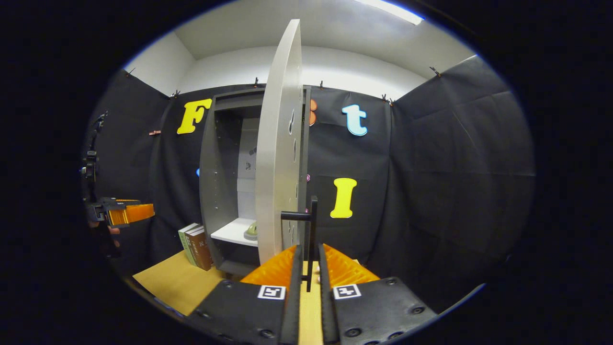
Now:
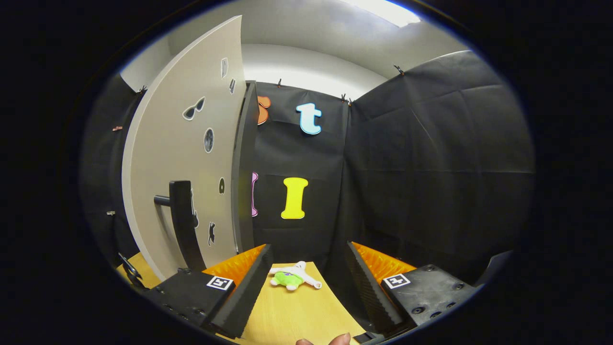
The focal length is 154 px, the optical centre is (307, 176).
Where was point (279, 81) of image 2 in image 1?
[321, 83]
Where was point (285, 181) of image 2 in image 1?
[335, 181]
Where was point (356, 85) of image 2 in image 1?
[395, 84]
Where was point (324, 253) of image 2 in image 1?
[367, 252]
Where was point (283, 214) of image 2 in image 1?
[332, 214]
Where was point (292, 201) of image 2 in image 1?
[341, 200]
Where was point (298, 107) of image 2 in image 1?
[343, 109]
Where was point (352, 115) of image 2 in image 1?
[394, 115]
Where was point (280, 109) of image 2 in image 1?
[327, 111]
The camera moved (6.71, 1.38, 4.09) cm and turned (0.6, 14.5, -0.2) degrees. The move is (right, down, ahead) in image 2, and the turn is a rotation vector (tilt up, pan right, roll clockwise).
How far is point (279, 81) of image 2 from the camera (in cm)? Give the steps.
In image 1: (321, 83)
Lens distortion: too large to triangulate
Depth ≈ 86.5 cm
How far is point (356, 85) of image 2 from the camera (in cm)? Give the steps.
In image 1: (395, 84)
Lens distortion: too large to triangulate
Depth ≈ 114.7 cm
